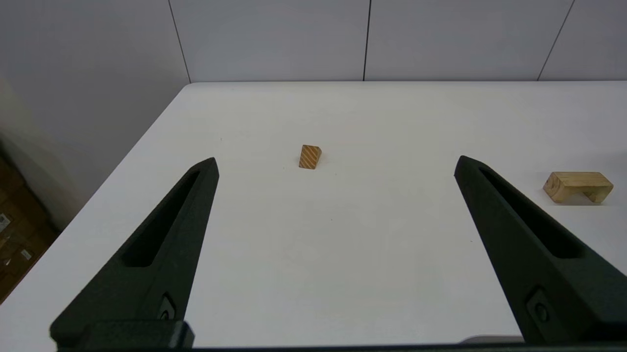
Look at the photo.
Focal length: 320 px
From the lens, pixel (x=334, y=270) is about 33.0 centimeters away.
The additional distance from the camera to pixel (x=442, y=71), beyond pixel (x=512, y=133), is 16.6 centimeters.
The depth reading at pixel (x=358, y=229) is 37.3 centimeters.
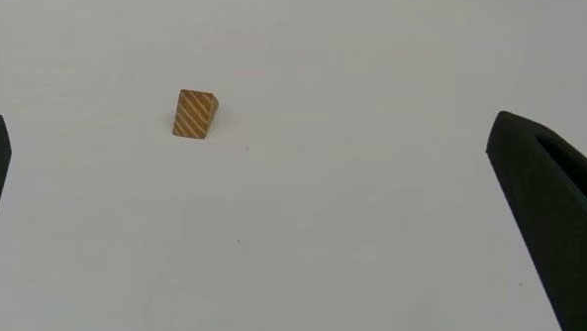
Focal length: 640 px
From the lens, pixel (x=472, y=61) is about 57.3 centimeters away.
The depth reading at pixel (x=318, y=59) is 55.7 centimeters.
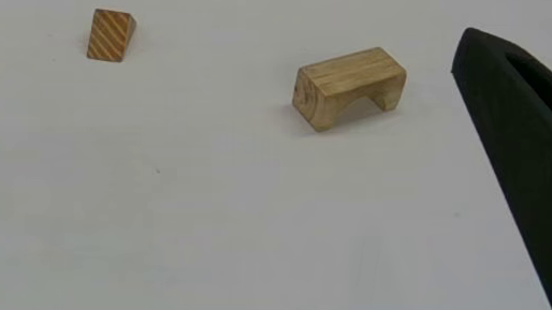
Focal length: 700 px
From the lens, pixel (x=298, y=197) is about 38.8 centimeters away.
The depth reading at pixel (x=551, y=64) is 51.0 centimeters.
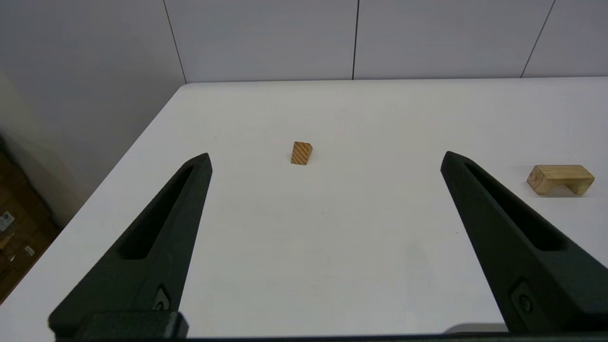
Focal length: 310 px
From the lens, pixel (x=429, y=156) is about 47.9 centimeters away.
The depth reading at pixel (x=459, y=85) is 68.8 centimeters.
